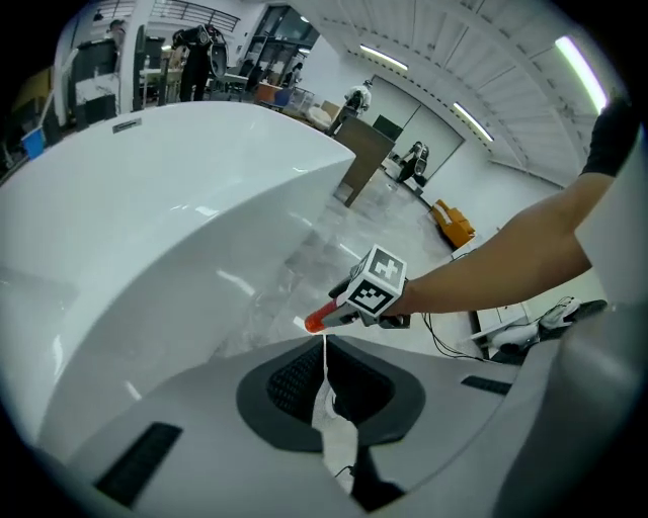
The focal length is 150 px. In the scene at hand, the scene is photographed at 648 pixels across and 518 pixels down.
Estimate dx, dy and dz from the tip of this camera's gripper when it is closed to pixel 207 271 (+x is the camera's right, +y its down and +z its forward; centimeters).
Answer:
(-15.7, -4.0, 6.1)

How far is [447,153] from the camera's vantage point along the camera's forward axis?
3.357 metres

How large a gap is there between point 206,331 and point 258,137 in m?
0.956

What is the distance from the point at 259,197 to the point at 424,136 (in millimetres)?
5868

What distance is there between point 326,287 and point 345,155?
66.3cm

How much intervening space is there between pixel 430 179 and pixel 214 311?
19.098 ft

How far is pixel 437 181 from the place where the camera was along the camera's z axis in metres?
3.837

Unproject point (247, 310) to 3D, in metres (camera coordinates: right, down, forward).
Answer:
(-0.314, 0.206, 0.591)

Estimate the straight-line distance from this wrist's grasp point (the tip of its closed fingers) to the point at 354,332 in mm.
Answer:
744

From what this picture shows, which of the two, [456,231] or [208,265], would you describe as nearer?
[208,265]

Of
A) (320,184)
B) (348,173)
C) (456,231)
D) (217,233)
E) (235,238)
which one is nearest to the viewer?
(217,233)

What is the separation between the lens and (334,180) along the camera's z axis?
1.917ft

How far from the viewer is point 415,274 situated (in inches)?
55.29

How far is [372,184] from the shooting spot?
2.526 meters

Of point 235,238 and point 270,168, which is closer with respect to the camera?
point 235,238

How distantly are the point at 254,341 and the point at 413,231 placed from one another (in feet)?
7.984

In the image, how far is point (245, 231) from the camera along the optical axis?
0.210 m

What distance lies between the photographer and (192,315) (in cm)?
18.7

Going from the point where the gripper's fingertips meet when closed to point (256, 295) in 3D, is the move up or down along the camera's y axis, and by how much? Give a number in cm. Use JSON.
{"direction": "down", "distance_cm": 10.0}

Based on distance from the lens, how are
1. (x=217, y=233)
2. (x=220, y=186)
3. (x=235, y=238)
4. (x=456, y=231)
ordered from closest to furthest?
(x=217, y=233) < (x=235, y=238) < (x=220, y=186) < (x=456, y=231)

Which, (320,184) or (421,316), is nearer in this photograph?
(320,184)

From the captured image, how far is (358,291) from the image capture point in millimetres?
214

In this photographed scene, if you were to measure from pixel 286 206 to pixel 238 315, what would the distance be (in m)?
0.456

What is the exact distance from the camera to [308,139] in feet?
2.158

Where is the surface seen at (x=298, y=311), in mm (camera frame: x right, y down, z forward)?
(-114, 235, 695)

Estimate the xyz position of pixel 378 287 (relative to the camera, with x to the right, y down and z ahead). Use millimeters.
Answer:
(75, 36, 198)

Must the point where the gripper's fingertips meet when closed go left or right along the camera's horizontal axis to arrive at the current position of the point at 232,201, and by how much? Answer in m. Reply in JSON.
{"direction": "left", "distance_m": 0.111}
